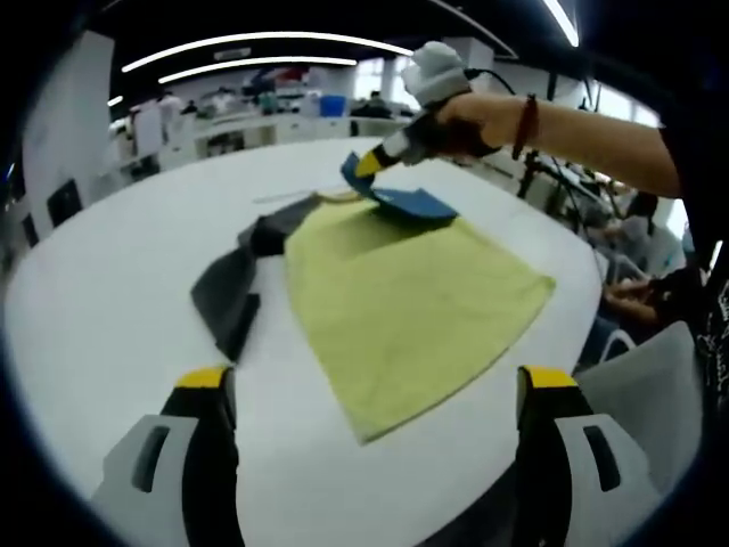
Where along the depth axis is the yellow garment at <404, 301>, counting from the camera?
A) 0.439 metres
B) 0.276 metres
B)
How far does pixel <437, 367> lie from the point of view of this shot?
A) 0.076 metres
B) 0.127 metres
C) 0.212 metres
C)
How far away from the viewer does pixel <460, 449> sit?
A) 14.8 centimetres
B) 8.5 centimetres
A)
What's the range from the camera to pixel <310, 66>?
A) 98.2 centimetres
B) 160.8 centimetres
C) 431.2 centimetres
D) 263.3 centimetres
C)
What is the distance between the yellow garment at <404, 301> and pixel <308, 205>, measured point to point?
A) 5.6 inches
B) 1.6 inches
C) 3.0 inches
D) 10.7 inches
D)
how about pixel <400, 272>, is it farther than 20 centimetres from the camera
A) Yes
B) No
A)
